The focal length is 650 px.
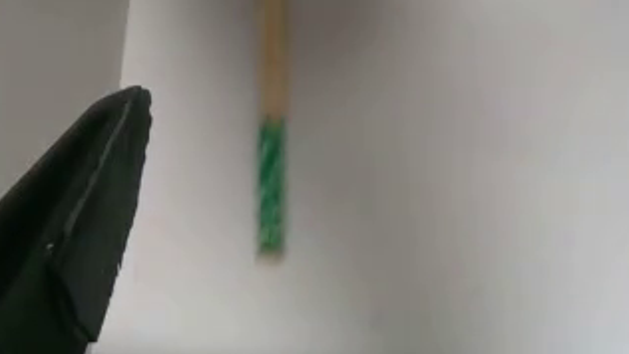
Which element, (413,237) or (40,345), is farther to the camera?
(413,237)

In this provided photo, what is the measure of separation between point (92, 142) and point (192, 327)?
11.10 inches

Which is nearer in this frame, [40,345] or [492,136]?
[40,345]

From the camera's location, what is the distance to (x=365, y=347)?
1.177 ft

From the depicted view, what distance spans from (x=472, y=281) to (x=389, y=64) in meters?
0.124

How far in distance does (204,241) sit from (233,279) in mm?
26

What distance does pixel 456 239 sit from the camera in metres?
0.346

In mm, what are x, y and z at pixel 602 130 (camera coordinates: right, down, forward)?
(150, -24, 330)

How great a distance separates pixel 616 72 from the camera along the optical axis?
0.327m

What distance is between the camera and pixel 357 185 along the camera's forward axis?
13.78 inches

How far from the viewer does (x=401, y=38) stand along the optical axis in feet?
1.121

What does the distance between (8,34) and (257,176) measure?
0.477 ft

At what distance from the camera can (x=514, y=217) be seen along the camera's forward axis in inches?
13.40

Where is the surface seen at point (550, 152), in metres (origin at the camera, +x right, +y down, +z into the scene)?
(0.124, -0.013, 0.335)

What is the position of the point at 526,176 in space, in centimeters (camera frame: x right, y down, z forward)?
(11.1, -0.1, 33.7)

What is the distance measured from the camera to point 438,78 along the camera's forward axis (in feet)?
1.116

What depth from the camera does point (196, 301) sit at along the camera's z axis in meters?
0.367

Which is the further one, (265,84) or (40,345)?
(265,84)

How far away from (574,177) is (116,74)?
9.74 inches

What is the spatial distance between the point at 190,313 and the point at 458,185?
162 millimetres

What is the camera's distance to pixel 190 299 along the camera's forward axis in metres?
0.367
